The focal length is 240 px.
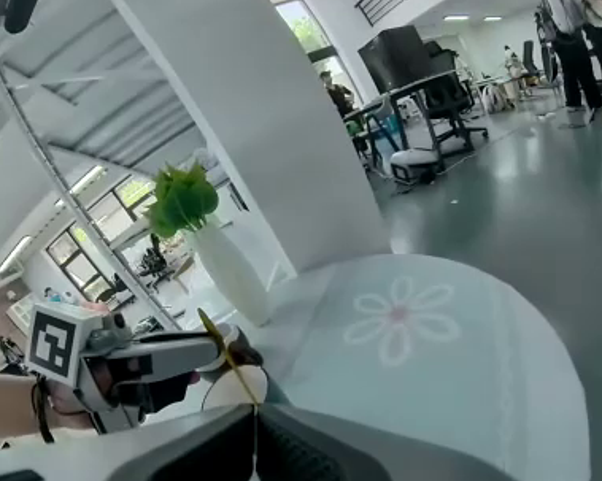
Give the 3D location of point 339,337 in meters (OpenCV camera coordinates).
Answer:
(0.058, 0.136, 0.326)

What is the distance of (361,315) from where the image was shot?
0.348 m

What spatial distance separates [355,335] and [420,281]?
0.426ft

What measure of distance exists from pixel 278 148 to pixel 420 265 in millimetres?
337

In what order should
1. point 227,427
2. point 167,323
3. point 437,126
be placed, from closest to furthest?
point 227,427
point 167,323
point 437,126

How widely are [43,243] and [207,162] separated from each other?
4674mm

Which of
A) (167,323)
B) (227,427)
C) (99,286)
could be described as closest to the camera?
(227,427)

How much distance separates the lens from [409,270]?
385mm

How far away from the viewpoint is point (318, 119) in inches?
19.44

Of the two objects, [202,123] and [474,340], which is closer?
[474,340]

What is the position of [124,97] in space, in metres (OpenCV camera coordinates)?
(-0.587, -0.538, 0.667)

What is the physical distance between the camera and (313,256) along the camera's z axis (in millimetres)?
552

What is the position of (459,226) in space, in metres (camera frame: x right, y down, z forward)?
(0.929, -0.107, 1.342)

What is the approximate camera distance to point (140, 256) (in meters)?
3.928

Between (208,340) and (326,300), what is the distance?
245 millimetres

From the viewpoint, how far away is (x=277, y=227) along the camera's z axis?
20.08 inches

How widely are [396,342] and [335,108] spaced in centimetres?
46.3

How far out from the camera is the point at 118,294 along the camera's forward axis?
3573 millimetres

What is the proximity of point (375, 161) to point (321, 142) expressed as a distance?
2.789 m

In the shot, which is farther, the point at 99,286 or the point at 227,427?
the point at 99,286

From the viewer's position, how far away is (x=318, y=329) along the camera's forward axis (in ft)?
1.178

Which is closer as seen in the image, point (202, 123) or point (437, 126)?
point (202, 123)

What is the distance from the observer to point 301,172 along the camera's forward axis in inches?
19.80
